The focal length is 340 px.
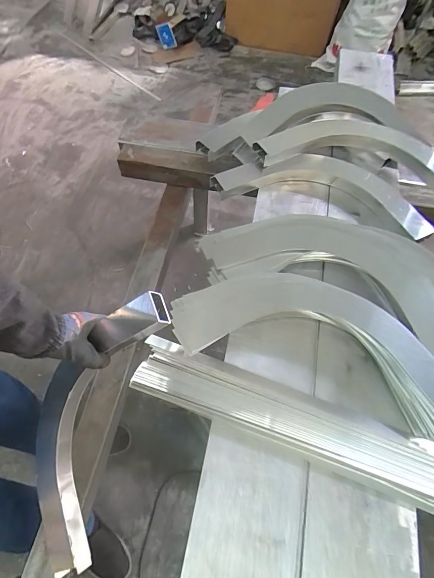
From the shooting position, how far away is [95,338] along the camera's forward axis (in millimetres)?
532

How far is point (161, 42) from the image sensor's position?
2055 mm

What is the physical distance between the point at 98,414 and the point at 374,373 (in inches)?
19.83

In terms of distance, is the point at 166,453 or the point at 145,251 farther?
the point at 166,453

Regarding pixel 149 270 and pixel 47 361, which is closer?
pixel 149 270

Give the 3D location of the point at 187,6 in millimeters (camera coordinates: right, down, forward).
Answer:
(-185, -1731, 2110)

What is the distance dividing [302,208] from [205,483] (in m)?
0.55

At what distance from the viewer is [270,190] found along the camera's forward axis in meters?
0.74

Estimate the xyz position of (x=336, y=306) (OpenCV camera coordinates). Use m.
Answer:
(0.193, 0.029, 0.547)

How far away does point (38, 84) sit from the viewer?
1.91 meters

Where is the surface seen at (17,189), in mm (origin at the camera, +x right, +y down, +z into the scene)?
(-942, -471, 1572)

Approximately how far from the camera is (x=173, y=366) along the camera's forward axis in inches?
21.00

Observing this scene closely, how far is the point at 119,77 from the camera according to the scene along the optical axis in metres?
1.97

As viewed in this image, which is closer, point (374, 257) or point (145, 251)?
point (374, 257)

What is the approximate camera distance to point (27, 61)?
195.7 cm

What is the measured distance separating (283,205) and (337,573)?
616 millimetres

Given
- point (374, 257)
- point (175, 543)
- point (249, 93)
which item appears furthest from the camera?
point (249, 93)

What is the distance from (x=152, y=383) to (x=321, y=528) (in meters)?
0.31

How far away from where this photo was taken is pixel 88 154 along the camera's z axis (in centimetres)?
169.0

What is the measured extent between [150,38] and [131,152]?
171.1 centimetres

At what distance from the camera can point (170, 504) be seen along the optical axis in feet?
3.26

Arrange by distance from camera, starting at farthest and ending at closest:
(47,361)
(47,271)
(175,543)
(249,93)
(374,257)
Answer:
(249,93), (47,271), (47,361), (175,543), (374,257)

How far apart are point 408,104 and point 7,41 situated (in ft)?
8.03
